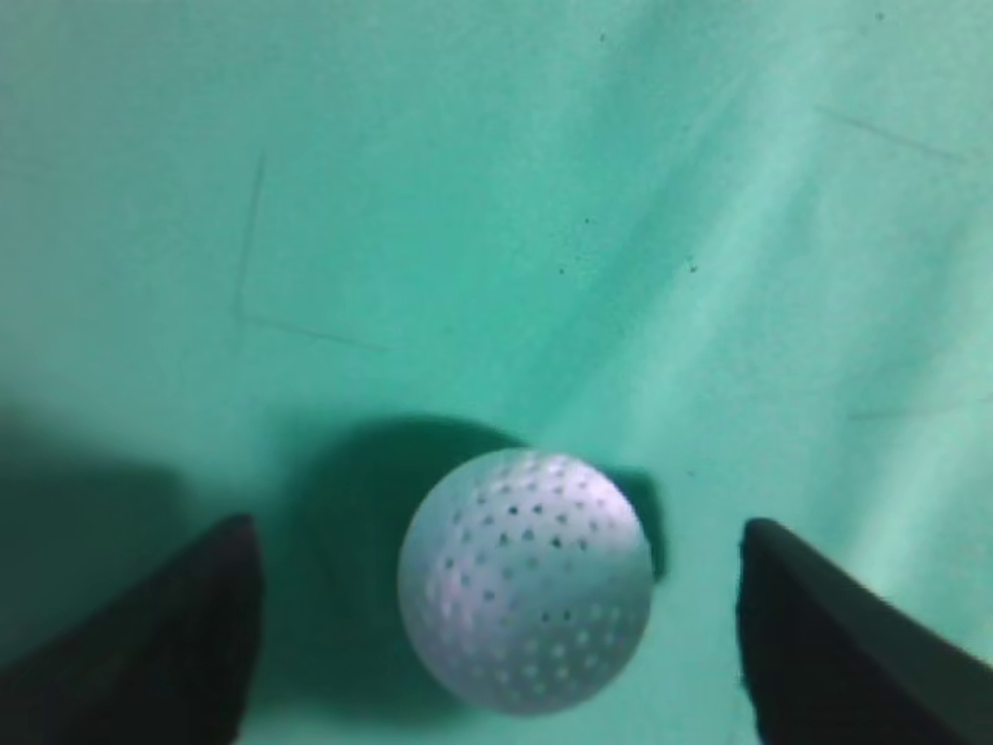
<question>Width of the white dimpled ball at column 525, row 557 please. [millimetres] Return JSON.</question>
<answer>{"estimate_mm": 40}</answer>
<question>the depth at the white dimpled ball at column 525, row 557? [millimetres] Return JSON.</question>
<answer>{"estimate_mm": 112}</answer>
